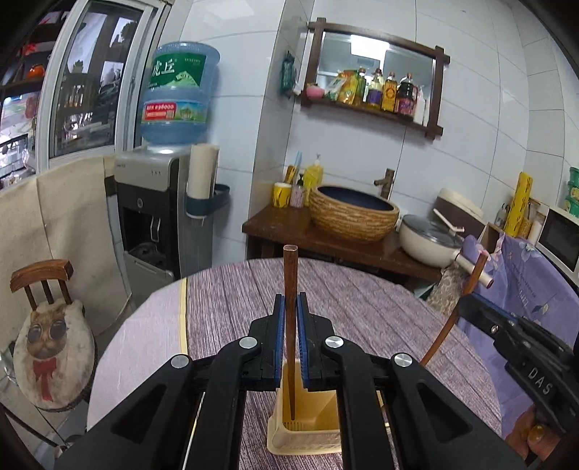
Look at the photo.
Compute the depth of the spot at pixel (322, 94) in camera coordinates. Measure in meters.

0.878 meters

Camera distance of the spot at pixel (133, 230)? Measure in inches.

29.1 inches

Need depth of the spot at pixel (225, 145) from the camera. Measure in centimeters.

77.4 centimeters

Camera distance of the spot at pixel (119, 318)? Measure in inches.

30.6 inches

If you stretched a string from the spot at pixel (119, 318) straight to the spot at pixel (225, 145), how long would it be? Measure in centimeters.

92.5 centimeters

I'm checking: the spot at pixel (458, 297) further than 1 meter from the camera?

Nope

